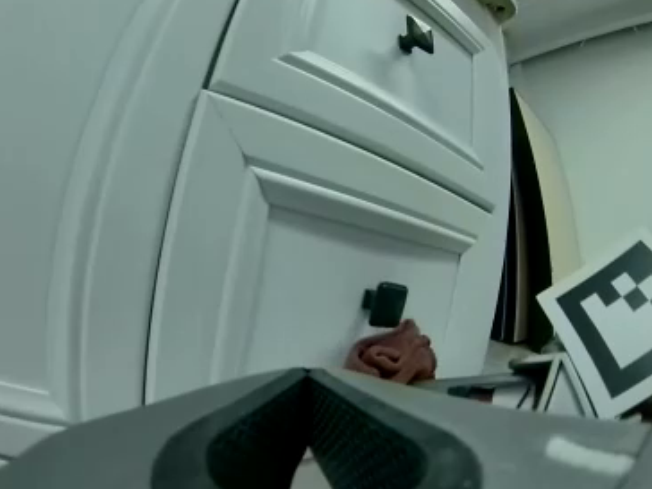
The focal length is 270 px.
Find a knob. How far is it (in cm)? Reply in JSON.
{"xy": [384, 305], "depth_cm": 17.2}
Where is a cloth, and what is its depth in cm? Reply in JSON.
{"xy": [394, 351], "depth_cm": 16.6}
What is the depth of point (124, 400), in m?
0.114
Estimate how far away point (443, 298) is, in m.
0.229
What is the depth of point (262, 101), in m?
0.142
